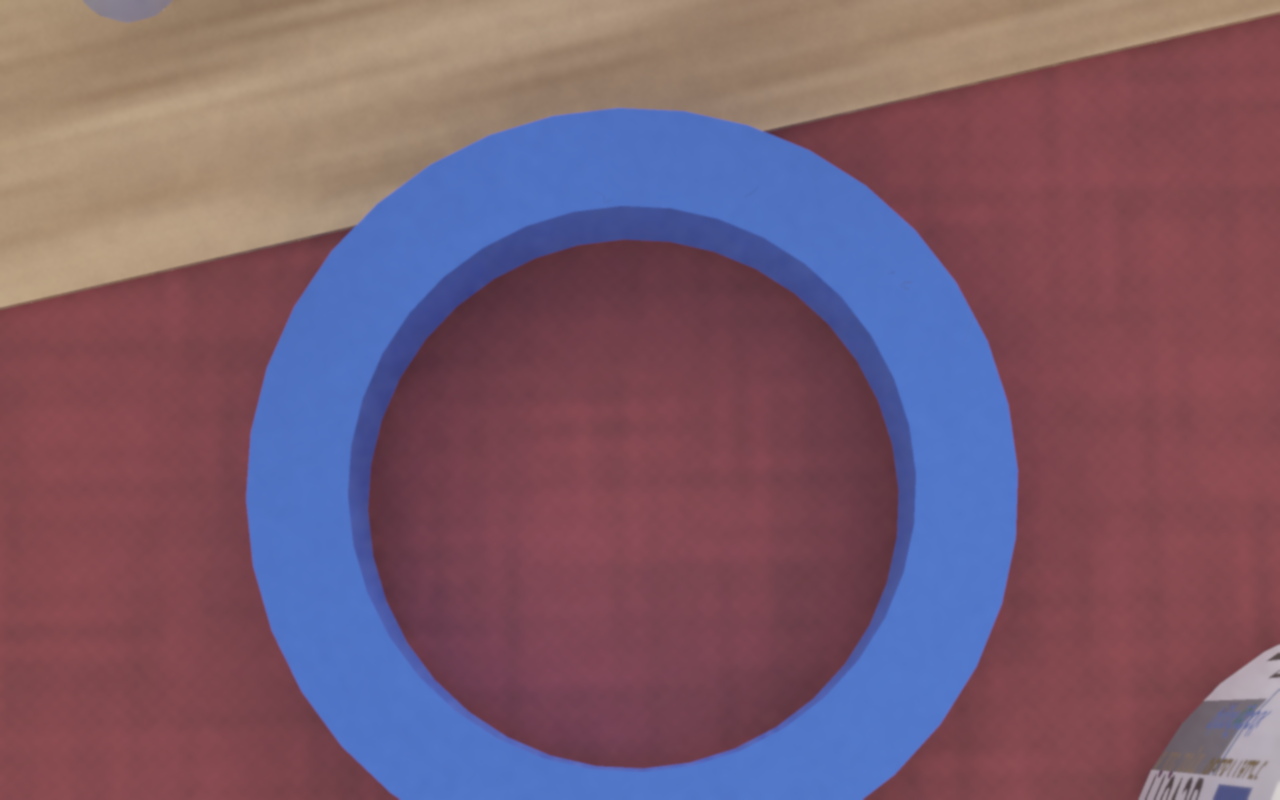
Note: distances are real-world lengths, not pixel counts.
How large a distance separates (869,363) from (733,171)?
3.4 centimetres

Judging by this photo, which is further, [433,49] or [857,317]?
[433,49]

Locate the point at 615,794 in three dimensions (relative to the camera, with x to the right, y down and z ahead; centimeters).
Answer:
(-0.3, 5.2, 33.2)

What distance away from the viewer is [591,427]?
0.364 metres

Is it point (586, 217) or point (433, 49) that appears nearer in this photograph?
point (586, 217)

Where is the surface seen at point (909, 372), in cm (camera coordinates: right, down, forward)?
(3.6, -0.4, 33.9)

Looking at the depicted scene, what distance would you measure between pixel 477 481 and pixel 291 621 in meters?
0.040

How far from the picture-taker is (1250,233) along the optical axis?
0.367m

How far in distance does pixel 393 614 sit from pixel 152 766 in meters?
0.040

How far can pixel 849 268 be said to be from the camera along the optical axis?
34.1cm

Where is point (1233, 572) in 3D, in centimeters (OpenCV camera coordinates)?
(8.5, 2.5, 36.1)

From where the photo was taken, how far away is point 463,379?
0.365 m

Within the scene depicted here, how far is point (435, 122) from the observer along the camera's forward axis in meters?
0.368

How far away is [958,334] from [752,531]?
45 millimetres

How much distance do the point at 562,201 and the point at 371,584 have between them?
0.058 m

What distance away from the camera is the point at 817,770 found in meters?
0.332

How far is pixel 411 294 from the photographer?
1.118ft

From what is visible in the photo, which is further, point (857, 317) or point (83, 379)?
point (83, 379)

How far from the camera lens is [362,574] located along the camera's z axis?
0.337 metres

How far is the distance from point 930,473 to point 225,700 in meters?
0.106

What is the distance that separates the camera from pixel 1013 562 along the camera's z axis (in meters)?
0.362
